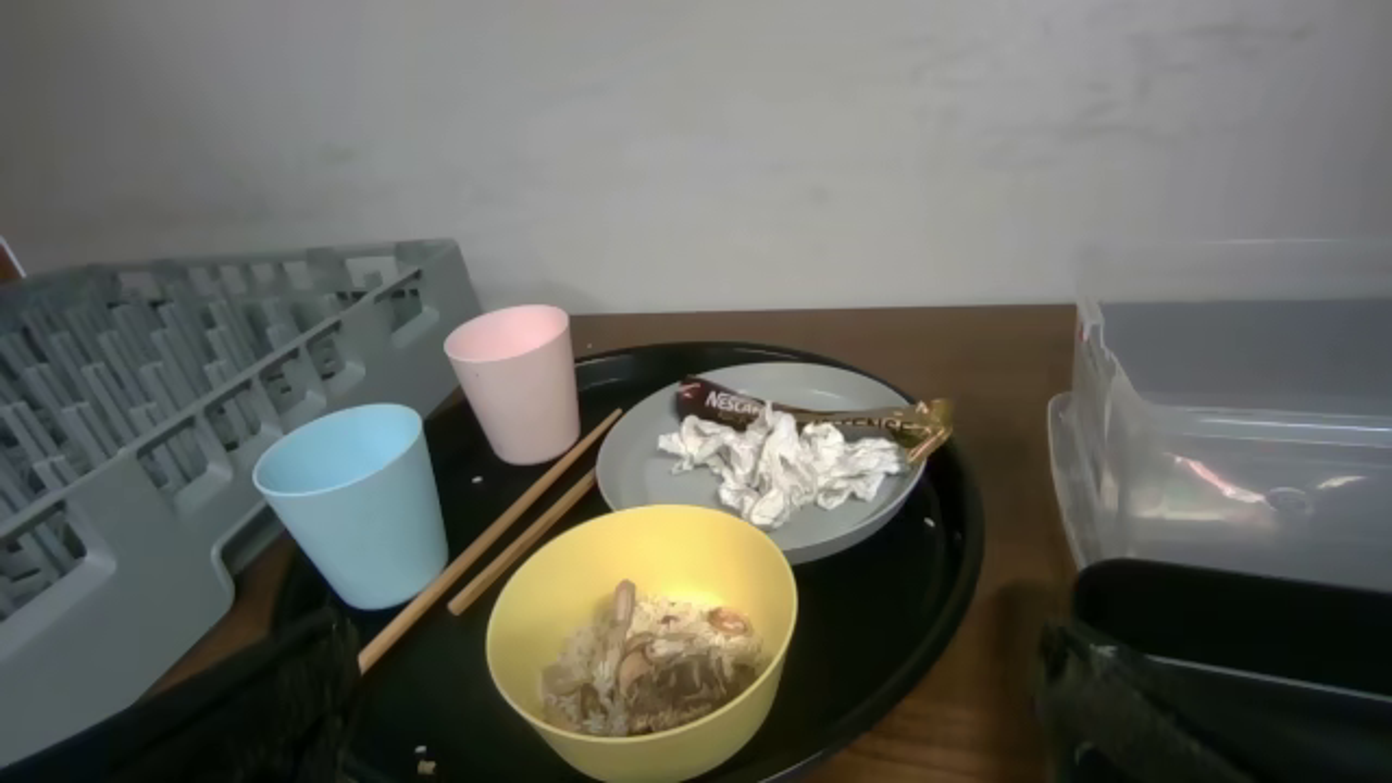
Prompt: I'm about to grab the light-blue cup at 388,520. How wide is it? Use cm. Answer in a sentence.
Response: For the light-blue cup at 388,520, the width is 7.0 centimeters.

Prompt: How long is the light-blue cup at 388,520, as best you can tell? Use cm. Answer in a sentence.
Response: Measured along its longest side, the light-blue cup at 388,520 is about 10.2 centimeters.

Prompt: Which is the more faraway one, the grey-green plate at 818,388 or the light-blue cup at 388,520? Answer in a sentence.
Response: Of the grey-green plate at 818,388 and the light-blue cup at 388,520, the one farther from the camera is the grey-green plate.

